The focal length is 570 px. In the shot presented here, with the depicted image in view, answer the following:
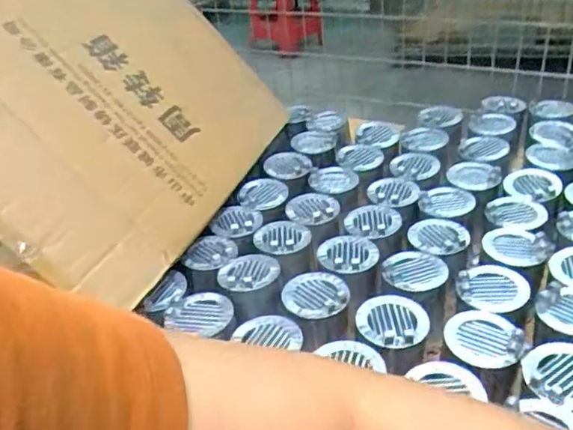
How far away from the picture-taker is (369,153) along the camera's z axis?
103.8 cm

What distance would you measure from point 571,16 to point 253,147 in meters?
0.65

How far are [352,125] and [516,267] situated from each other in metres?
0.47

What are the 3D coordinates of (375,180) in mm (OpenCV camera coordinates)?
(153, -58, 979)

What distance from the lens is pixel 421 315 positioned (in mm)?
708

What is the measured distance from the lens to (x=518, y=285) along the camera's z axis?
711mm

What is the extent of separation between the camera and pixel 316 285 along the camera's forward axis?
0.75 metres

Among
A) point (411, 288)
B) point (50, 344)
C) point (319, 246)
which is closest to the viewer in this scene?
point (50, 344)

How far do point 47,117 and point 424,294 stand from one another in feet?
1.94

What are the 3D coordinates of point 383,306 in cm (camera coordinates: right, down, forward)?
(12.1, 11.5, 71.7)

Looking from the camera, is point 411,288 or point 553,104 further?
point 553,104

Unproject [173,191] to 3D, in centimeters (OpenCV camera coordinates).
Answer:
(-17.1, -3.6, 86.7)

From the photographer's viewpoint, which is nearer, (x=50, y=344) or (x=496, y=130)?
(x=50, y=344)

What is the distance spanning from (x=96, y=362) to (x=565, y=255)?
72.4 centimetres

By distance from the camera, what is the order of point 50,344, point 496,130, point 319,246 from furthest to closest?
point 496,130
point 319,246
point 50,344

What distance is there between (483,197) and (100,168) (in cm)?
59.3

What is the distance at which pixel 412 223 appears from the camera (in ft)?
2.83

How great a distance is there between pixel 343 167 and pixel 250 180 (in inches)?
6.54

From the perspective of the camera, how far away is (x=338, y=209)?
3.020 feet

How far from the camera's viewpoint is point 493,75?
3.725ft

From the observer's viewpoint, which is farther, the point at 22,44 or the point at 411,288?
the point at 22,44

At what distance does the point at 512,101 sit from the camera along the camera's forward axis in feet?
3.64

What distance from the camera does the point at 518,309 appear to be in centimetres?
68.4
